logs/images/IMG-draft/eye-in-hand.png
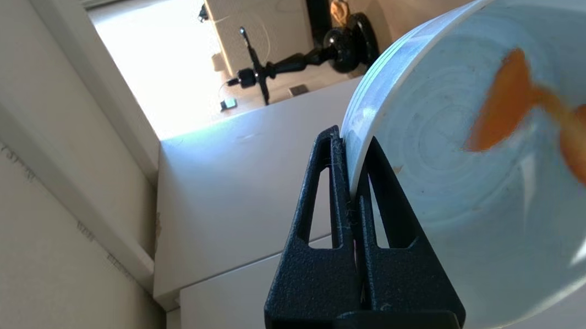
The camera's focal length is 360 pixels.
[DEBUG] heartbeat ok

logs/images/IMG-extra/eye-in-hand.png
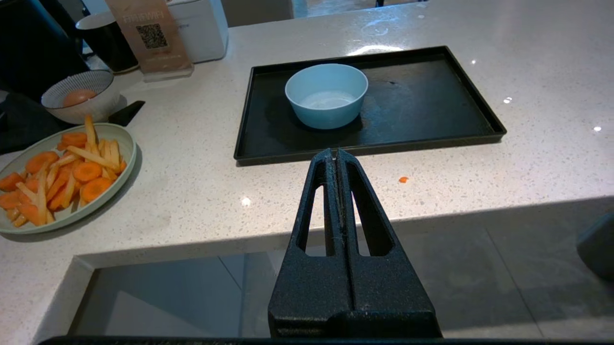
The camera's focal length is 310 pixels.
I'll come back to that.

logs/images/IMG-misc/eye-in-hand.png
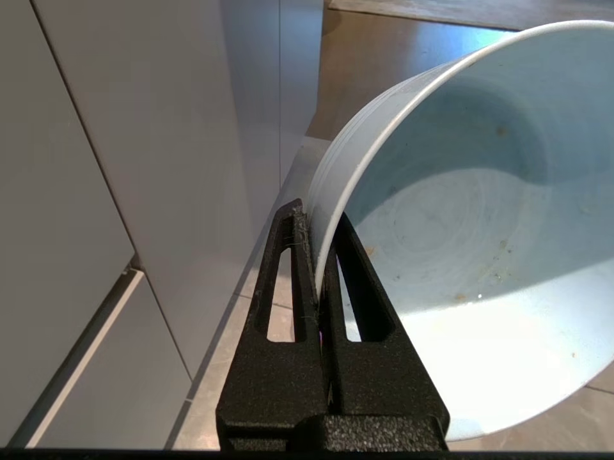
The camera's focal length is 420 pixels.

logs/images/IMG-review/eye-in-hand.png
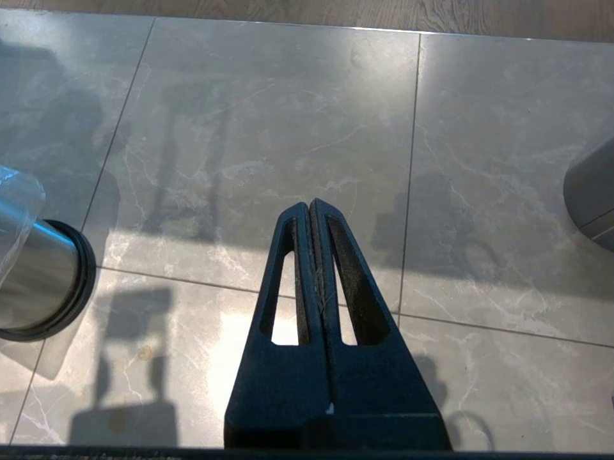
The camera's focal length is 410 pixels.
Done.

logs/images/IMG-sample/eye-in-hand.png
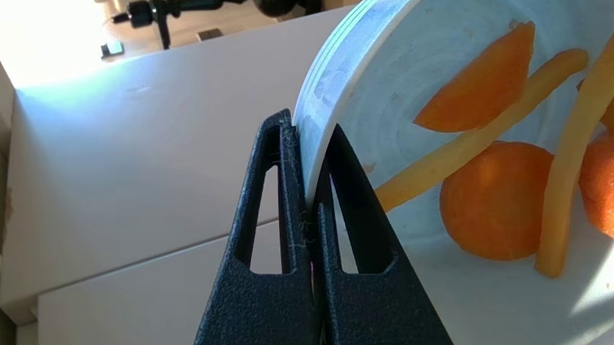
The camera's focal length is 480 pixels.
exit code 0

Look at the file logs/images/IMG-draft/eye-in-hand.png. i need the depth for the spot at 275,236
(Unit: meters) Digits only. 0.48
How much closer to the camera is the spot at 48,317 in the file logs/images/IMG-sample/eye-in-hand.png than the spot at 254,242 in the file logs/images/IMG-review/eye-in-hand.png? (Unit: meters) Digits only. 0.33
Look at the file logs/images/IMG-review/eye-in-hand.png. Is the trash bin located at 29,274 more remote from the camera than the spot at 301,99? no
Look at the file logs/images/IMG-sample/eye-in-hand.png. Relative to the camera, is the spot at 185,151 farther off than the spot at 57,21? no
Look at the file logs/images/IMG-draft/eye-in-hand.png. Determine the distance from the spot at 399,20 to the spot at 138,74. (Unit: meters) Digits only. 1.54
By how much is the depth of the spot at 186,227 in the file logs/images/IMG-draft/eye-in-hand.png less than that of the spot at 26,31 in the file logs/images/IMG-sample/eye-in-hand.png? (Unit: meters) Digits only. 1.15
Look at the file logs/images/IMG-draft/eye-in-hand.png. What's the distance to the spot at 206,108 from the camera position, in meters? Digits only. 1.77
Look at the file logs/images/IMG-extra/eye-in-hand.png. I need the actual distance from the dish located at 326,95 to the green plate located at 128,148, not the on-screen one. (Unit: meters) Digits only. 0.31
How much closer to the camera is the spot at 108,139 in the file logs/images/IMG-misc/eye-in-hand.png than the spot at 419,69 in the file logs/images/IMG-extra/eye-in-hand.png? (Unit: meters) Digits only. 0.21
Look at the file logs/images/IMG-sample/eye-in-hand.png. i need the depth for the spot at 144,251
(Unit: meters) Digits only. 0.43
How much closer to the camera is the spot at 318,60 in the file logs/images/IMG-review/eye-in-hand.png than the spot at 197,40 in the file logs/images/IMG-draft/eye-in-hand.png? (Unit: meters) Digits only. 1.44
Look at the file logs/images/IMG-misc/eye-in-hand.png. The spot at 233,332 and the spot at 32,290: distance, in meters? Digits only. 0.59
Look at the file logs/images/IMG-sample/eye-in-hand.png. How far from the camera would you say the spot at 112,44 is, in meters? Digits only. 1.63
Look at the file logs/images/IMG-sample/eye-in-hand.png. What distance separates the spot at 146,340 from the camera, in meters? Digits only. 0.37
